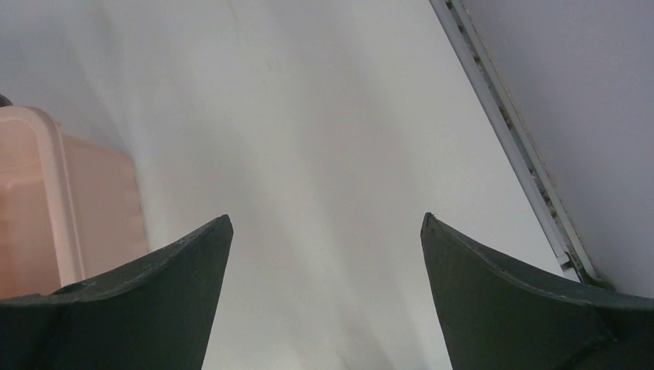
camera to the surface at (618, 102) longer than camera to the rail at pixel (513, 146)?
Nope
